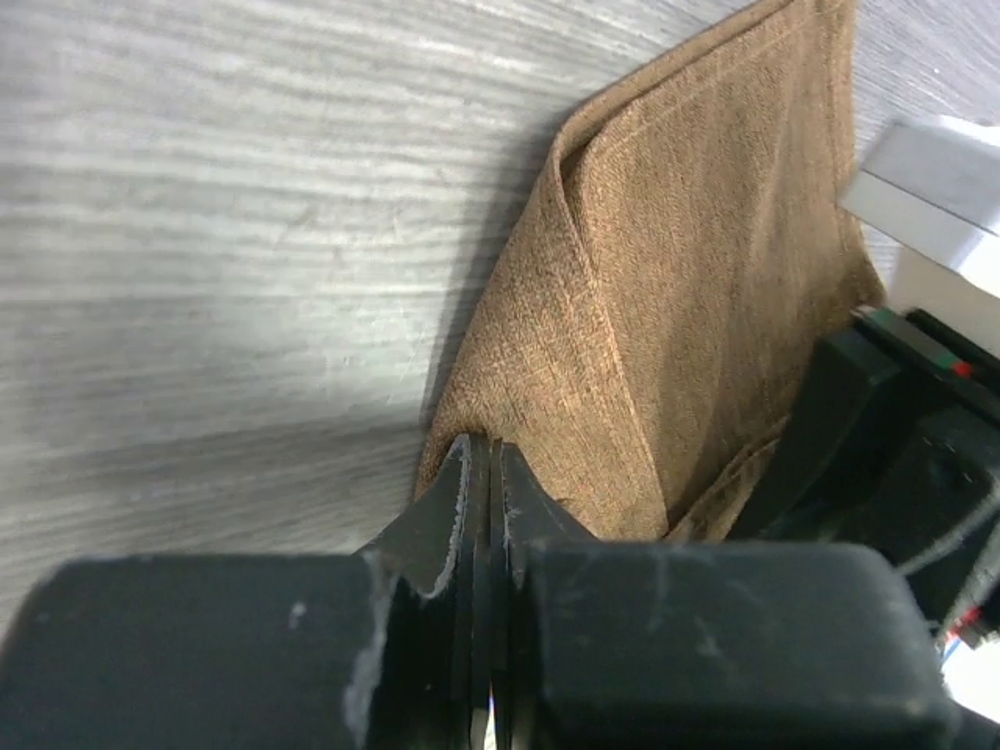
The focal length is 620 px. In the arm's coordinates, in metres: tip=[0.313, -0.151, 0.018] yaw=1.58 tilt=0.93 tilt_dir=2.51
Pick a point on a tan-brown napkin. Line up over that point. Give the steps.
Tan-brown napkin: at (678, 264)
Going straight down, the gripper lands at: (469, 446)
Gap right in the image ≈ 0.082 m
Gap up in the image ≈ 0.045 m
Image right, in the arm's axes = (cos(yaw), sin(yaw)) = (cos(1.58), sin(1.58)) = (-0.009, 1.000)
Image up, in the arm's axes = (-sin(yaw), cos(yaw)) = (-1.000, -0.009)
Move = gap right × image right + gap up × image up = 0.082 × (-0.009, 1.000) + 0.045 × (-1.000, -0.009) = (-0.046, 0.082) m
Goal = tip + move = (0.313, -0.151) + (-0.046, 0.082) = (0.267, -0.069) m
Distance to move = √((-0.046)² + 0.082²) = 0.094 m
Lined up already (within 0.02 m)? 0.094 ≥ 0.02, so no
